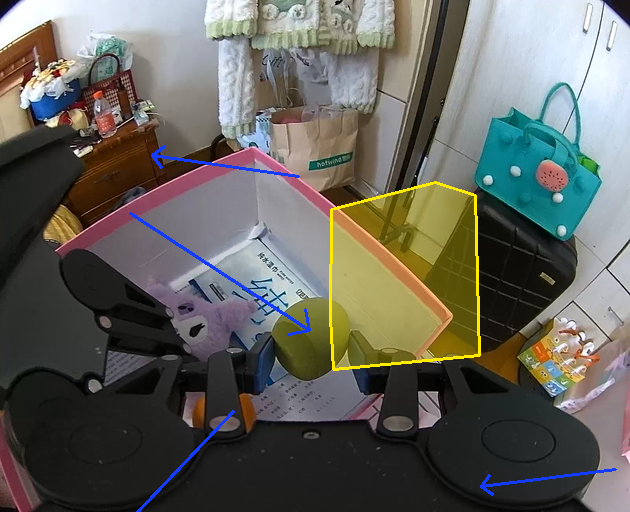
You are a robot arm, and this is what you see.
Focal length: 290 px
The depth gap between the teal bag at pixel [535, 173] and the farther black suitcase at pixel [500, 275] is 18.6 cm.
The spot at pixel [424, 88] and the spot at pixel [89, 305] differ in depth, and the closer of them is the spot at pixel [89, 305].
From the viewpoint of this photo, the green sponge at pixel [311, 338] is 12.5 cm away.
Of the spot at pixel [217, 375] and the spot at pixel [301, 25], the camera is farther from the spot at pixel [301, 25].
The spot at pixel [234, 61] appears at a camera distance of 64.8 cm.
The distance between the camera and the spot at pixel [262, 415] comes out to 21.1 cm.
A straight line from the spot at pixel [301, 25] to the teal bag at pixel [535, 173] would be 68.6 cm long.
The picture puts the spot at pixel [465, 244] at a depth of 70.0 cm.
